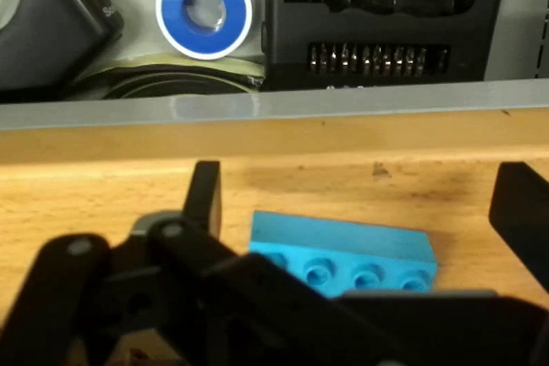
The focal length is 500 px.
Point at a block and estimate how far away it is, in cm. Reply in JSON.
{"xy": [340, 255], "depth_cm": 18.3}
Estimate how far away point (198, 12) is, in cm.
31.5
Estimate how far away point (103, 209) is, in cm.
19.4
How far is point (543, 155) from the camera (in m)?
0.184
